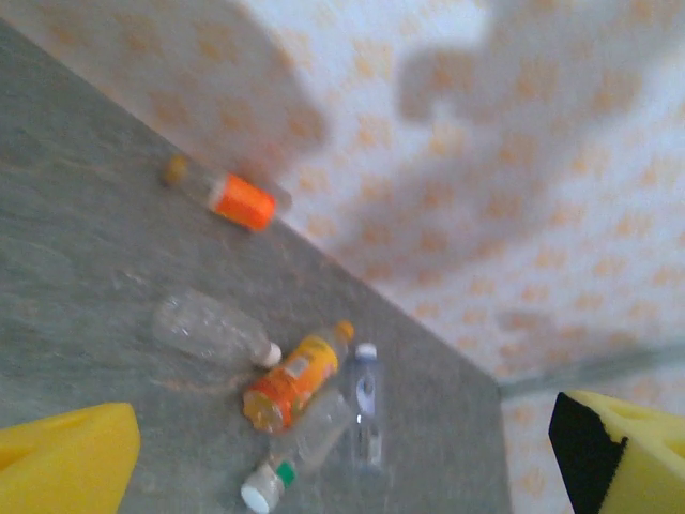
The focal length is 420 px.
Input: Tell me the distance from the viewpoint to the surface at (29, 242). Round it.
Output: 42 cm
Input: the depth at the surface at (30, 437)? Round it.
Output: 7 cm
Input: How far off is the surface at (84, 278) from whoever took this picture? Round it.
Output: 44 cm
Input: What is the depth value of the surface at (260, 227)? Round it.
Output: 60 cm
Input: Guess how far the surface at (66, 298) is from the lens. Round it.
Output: 42 cm
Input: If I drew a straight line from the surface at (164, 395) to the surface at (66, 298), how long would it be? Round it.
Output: 14 cm
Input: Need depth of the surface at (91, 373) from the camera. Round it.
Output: 41 cm
